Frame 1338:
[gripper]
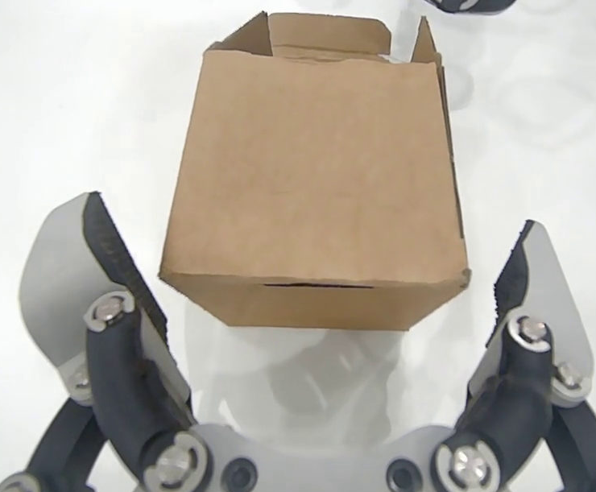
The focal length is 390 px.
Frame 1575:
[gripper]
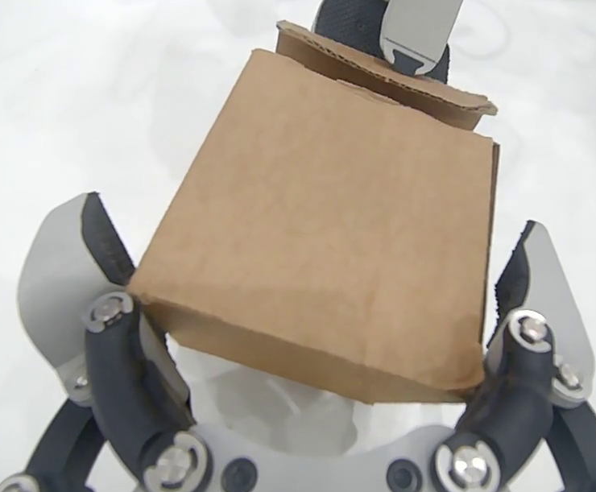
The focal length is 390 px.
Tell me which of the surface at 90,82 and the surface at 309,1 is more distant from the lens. the surface at 309,1
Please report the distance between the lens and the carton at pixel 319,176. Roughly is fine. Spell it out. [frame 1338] ten centimetres
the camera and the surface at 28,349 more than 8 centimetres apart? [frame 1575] yes
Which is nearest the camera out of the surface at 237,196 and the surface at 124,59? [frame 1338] the surface at 237,196
